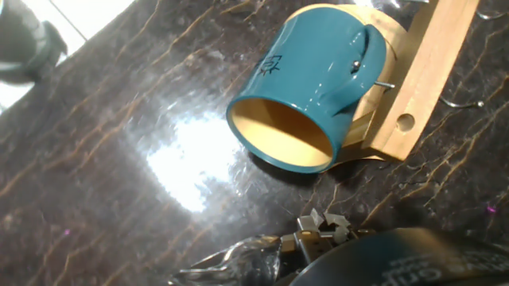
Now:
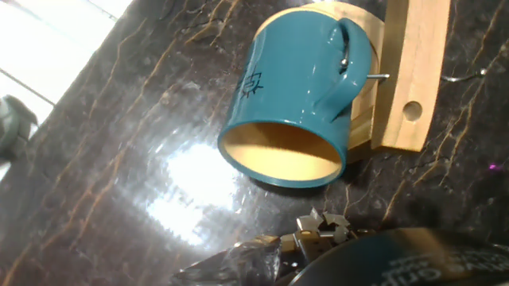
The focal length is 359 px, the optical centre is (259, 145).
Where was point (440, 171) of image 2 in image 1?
[428, 193]
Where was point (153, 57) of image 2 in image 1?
[188, 19]
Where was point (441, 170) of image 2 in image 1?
[429, 192]
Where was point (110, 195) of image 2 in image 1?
[117, 137]
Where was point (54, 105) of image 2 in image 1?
[86, 40]
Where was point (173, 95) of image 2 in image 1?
[198, 59]
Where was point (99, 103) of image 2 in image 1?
[128, 49]
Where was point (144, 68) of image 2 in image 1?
[177, 27]
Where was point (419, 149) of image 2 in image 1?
[403, 159]
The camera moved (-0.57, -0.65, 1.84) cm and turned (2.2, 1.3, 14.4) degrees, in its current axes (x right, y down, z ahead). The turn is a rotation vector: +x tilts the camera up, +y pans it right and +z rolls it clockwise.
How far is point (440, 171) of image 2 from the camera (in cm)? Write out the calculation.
Match in image 1: (428, 193)
Lens distortion: small
Corrected for the turn = (428, 193) rotated by (-2.2, -1.3, -14.4) degrees = (427, 164)
Shift in x = 427 - 440 = -13 px
Pixels from centre = 427 - 259 = 168 px
Depth = (focal length * move right - pixels from centre * move ahead) / shift = (359 * (-0.57) - 168 * 1.84) / (-13) = (-204.63 - 309.12) / (-13) = -513.75 / (-13) = 39.5 cm
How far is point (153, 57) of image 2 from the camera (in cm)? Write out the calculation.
Match in image 1: (188, 19)
Lens distortion: small
Corrected for the turn = (188, 19) rotated by (-2.2, -1.3, -14.4) degrees = (153, 56)
Shift in y = 56 - 57 = -1 px, too small to triangulate
Depth: about 39.7 cm
